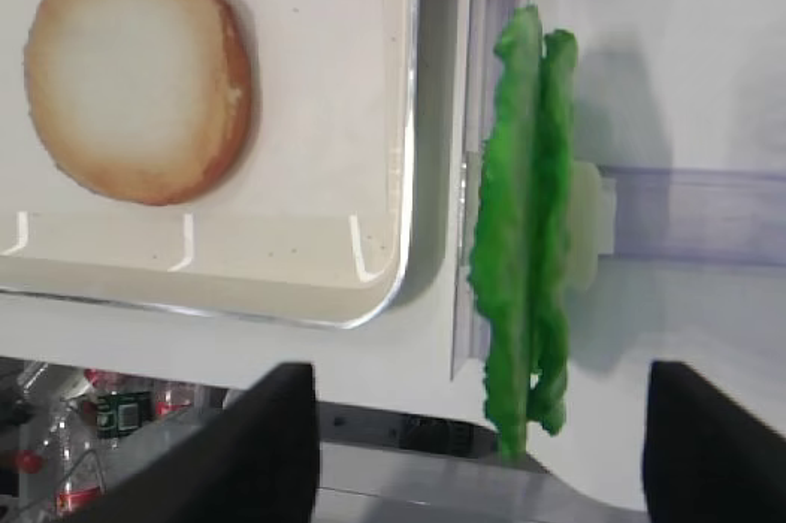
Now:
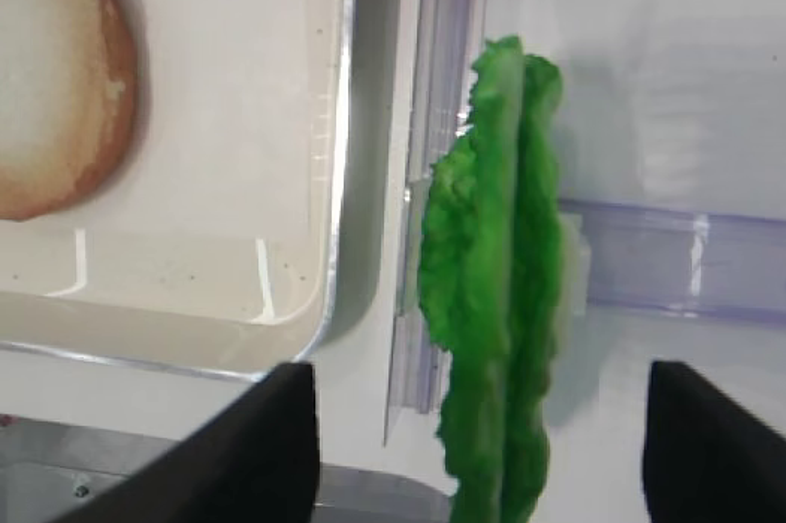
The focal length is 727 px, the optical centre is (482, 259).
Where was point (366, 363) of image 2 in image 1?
[437, 319]
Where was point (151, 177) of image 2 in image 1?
[261, 167]
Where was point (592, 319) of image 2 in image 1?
[630, 271]
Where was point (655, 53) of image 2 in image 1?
[673, 36]
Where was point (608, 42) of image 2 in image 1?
[632, 30]
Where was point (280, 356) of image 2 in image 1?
[362, 311]
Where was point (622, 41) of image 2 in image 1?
[644, 28]
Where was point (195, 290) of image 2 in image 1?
[295, 260]
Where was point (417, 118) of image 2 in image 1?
[473, 106]
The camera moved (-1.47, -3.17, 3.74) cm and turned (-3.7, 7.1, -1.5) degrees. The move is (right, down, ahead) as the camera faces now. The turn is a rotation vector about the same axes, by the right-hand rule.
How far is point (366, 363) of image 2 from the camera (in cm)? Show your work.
In image 1: (437, 319)
Lens distortion: small
Corrected for the turn = (437, 319) rotated by (3.7, -7.1, 1.5) degrees = (345, 270)
Shift in y = 270 − 363 = -93 px
Pixels from centre = 270 − 259 = 11 px
Depth = (focal length × move down − pixels from centre × move ahead) / shift = (727 × (-3.17) − 11 × 3.74) / (-93) = (-2304.59 − 41.14) / (-93) = -2345.73 / (-93) = 25.2 cm
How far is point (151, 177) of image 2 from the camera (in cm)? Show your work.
In image 1: (261, 167)
Lens distortion: small
Corrected for the turn = (261, 167) rotated by (3.7, -7.1, 1.5) degrees = (158, 106)
Shift in y = 106 − 177 = -71 px
Pixels from centre = 106 − 259 = -153 px
Depth = (focal length × move down − pixels from centre × move ahead) / shift = (727 × (-3.17) − (-153) × 3.74) / (-71) = (-2304.59 − (-572.22)) / (-71) = -1732.37 / (-71) = 24.4 cm
